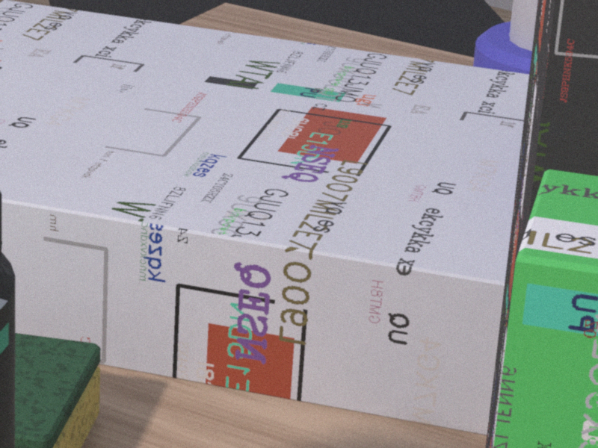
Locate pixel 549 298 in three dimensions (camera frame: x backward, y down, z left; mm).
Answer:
(-271, 11, -36)

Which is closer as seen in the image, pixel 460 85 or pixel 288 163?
pixel 288 163

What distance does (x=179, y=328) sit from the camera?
58.8 centimetres

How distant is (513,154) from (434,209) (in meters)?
0.060

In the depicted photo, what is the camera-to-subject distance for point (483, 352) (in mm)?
564

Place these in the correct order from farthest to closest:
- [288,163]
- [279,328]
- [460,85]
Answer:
[460,85], [288,163], [279,328]

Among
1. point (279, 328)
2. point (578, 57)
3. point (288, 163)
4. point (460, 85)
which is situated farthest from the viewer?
point (460, 85)

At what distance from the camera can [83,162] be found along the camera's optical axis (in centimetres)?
61.9

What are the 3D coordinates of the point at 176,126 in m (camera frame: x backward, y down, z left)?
(-0.654, -0.034, 0.043)

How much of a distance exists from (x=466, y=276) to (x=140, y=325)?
0.107 meters

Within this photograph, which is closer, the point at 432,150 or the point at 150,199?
the point at 150,199

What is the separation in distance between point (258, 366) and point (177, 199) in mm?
59

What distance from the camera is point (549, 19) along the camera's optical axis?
361mm

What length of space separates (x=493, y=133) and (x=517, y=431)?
0.394m

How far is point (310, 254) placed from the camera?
1.858 feet

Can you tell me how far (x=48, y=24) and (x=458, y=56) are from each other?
0.783 feet

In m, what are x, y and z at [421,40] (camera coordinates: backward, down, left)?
(-1.774, -0.173, -0.115)

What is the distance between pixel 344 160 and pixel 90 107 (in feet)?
0.317

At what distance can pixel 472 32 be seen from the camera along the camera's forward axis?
180.7cm

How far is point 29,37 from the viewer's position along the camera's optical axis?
73.2 centimetres

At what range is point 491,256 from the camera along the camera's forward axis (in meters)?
0.570

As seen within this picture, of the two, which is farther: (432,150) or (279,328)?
(432,150)

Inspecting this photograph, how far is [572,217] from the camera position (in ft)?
0.931
